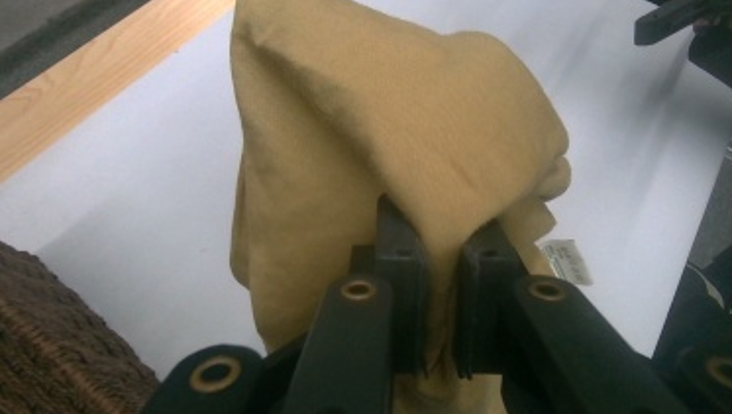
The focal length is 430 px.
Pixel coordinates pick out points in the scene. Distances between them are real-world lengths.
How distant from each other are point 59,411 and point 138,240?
0.121 m

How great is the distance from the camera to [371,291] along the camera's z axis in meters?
0.073

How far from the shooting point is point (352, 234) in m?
0.107

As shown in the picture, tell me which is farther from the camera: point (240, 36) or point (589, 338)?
point (240, 36)

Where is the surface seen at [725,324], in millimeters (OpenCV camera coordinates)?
(405, 133, 461)

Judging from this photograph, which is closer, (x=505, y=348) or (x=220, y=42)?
(x=505, y=348)

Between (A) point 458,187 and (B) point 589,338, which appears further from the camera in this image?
(A) point 458,187

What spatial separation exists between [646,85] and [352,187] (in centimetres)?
46.9

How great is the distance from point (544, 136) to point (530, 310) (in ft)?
0.161

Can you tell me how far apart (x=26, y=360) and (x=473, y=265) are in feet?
1.111

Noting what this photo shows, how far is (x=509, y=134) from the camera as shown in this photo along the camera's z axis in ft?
0.309

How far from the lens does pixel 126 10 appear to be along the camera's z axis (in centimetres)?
126.4

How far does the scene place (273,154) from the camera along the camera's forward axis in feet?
0.322

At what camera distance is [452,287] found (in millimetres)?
88

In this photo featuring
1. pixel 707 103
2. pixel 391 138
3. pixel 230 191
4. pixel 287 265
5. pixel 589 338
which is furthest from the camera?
pixel 707 103

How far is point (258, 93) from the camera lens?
0.319 feet

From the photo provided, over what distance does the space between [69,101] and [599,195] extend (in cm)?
50.1

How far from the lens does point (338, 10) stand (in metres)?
0.096

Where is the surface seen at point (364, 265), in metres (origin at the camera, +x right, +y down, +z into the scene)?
(0.000, 0.012, 0.090)

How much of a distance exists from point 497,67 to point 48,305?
0.886 ft

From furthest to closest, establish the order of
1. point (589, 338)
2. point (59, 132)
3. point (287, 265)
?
point (59, 132) → point (287, 265) → point (589, 338)

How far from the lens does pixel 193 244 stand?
0.341 m

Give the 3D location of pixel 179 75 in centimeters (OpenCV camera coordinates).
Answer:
(-17.6, -12.5, 40.8)
